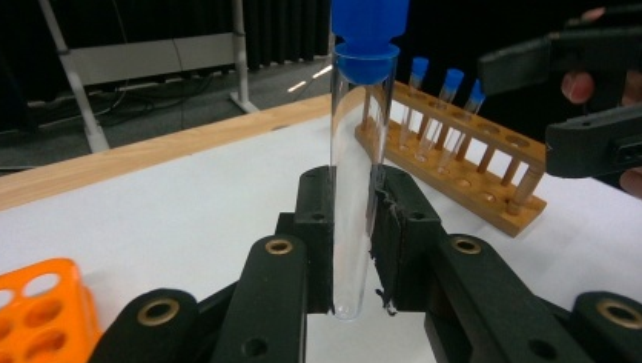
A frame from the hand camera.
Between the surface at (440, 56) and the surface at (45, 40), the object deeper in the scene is the surface at (45, 40).
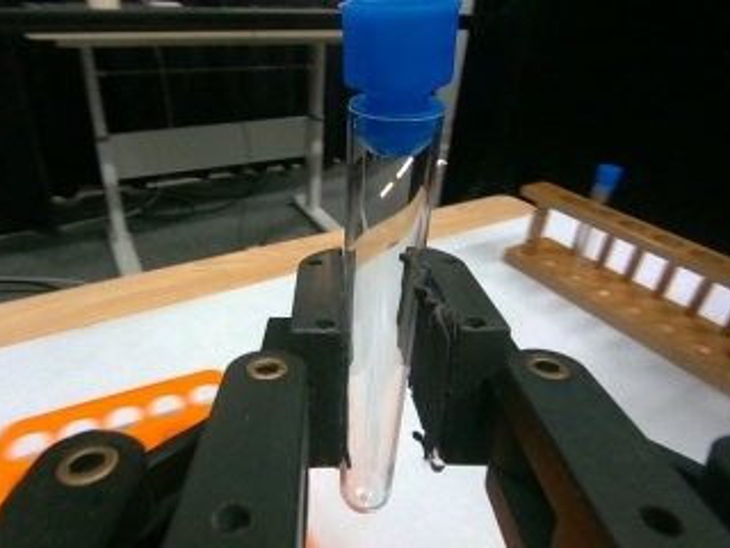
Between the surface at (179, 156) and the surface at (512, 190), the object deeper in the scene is the surface at (179, 156).
